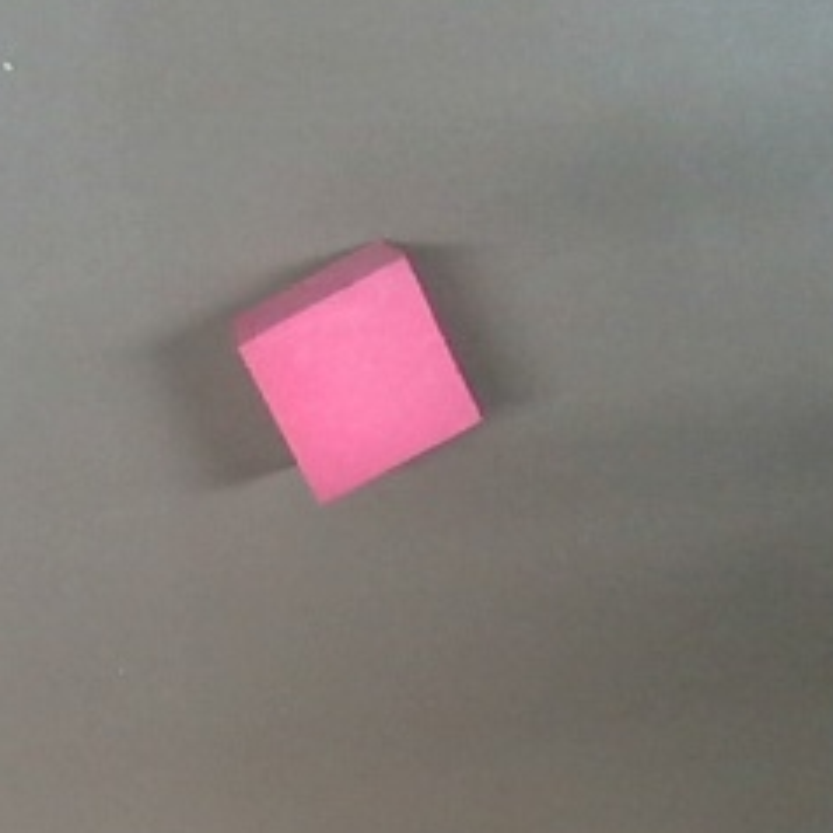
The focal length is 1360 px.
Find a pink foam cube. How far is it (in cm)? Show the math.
Pixel: (348, 358)
Opposite edges: (274, 411), (436, 328)
Apparent size = sqrt((436 - 274)^2 + (411 - 328)^2) = 182 px
True size ≈ 5.7 cm
Distance = focal length * true size / apparent size = 1360 * 5.7 / 182 = 42.6 cm
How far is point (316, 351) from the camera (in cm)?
42.9
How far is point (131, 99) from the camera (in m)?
0.46
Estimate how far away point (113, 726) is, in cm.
53.2
